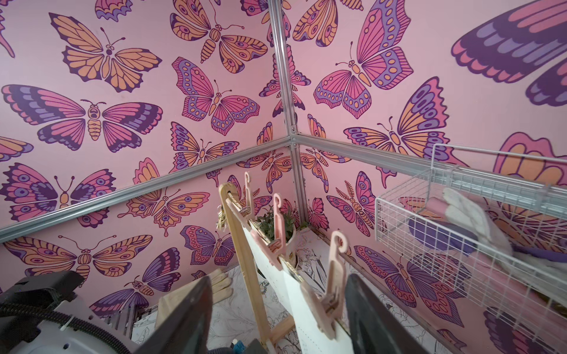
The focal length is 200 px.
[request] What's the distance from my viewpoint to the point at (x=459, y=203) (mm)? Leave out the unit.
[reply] 295
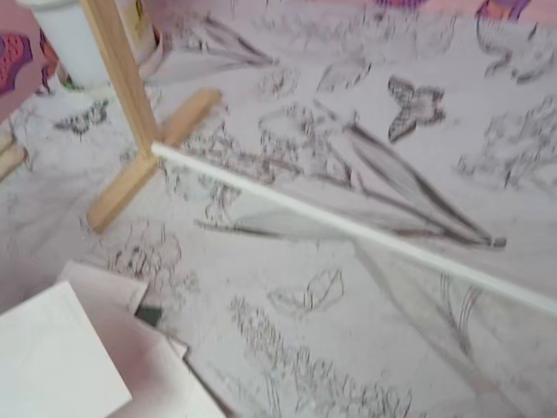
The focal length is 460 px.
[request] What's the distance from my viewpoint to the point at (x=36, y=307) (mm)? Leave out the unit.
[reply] 283
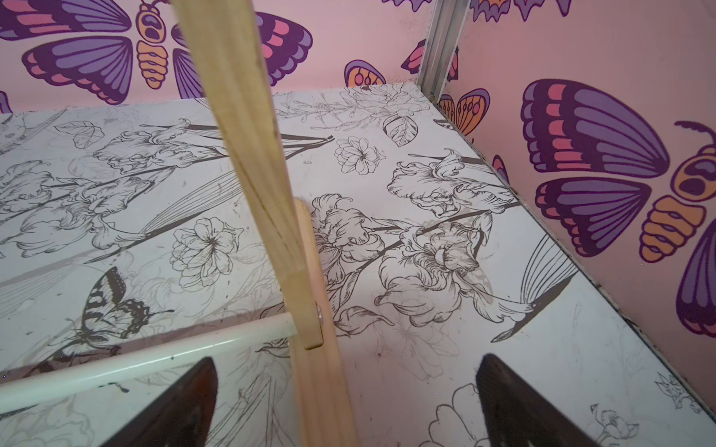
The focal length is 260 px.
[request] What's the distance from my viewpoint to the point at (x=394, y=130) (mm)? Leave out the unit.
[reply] 345
